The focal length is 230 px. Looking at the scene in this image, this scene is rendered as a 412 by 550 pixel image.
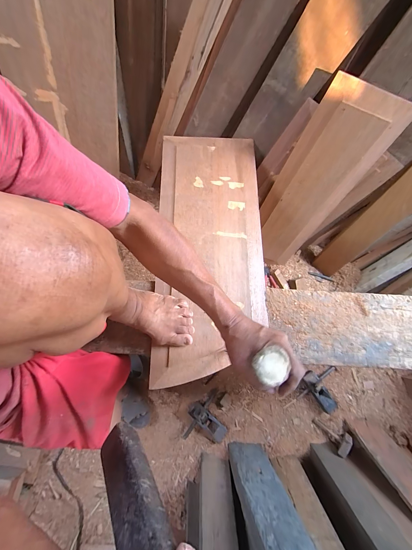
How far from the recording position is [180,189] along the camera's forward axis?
649mm

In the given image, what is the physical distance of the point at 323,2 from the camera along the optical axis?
481mm

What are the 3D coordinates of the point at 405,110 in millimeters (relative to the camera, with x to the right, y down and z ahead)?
(465, -382, 533)

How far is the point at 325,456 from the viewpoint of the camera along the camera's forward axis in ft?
3.078

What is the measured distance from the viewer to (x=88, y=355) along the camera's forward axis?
45.7cm

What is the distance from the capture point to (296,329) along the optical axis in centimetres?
57.6

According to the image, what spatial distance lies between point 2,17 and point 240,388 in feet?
4.527

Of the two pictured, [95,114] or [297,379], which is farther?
[95,114]

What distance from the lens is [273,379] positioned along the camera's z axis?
293 millimetres

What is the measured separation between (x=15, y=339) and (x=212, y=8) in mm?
734

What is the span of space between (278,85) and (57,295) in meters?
0.731

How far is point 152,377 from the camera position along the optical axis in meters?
0.508

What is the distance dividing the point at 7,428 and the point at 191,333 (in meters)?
0.380

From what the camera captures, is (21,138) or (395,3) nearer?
(21,138)

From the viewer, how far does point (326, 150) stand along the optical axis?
0.625 m

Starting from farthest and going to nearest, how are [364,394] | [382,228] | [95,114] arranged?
[364,394] → [382,228] → [95,114]

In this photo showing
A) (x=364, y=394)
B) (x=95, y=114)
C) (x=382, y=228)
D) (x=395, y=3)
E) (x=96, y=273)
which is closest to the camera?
(x=96, y=273)

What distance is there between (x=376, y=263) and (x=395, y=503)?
34.31 inches

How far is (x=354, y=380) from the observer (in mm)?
1065

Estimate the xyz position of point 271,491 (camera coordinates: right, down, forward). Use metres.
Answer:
(0.221, 0.734, 0.776)

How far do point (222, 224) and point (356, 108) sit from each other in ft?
1.361

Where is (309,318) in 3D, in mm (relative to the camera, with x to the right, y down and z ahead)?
(264, 111, 583)

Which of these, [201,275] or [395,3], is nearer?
[201,275]
